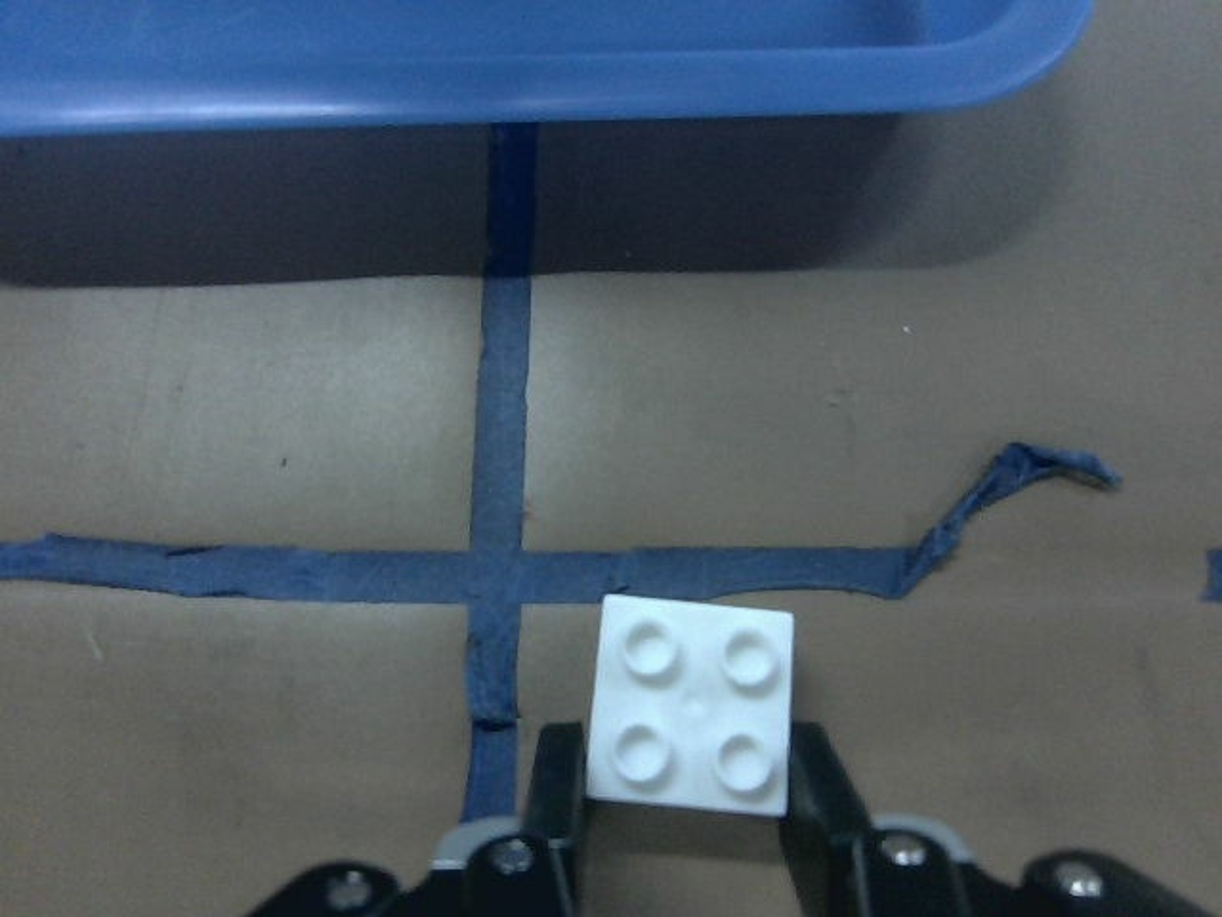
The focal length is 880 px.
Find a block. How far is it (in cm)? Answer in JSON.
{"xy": [694, 679], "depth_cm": 14.4}
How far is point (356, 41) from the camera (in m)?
0.203
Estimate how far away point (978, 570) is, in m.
0.169
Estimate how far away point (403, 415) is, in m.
0.179
